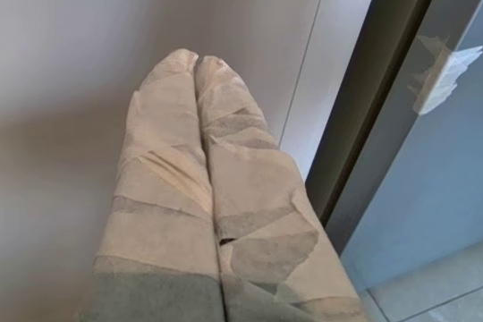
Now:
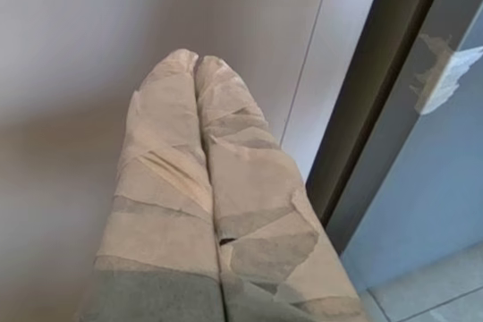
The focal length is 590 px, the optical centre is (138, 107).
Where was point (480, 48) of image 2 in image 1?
[478, 48]
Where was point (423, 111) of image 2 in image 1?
[421, 111]
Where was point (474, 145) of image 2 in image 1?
[472, 145]
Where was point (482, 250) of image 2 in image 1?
[481, 251]
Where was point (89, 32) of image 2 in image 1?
[88, 33]
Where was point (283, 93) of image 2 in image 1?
[282, 93]
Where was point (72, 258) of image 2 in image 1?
[72, 259]
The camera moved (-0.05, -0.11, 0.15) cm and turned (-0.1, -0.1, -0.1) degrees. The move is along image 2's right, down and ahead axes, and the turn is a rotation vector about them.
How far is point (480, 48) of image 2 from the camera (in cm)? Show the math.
In image 1: (478, 48)
Lens distortion: small
Without the rotation = (478, 48) rotated by (0.1, 0.1, 0.1) degrees = (480, 47)
Parallax in y = 47 - 48 = -1 px, too small to triangulate
Depth by eye ≈ 57.8 cm
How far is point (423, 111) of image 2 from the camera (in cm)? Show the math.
In image 1: (421, 111)
Lens distortion: small
Without the rotation = (421, 111) rotated by (0.1, 0.1, 0.1) degrees = (422, 110)
Parallax in x = 422 - 423 = -1 px, too small to triangulate
Depth by eye ≈ 63.2 cm
